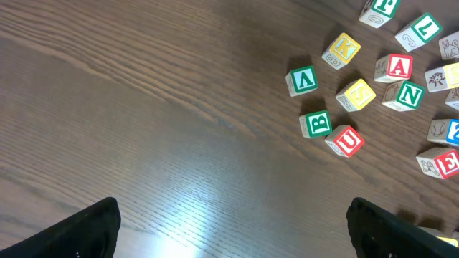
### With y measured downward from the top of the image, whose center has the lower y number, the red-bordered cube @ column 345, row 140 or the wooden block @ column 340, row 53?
The wooden block.

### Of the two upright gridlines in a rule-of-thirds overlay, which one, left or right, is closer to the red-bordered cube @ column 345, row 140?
Right.

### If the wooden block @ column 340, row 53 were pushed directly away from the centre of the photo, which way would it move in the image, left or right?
Right.

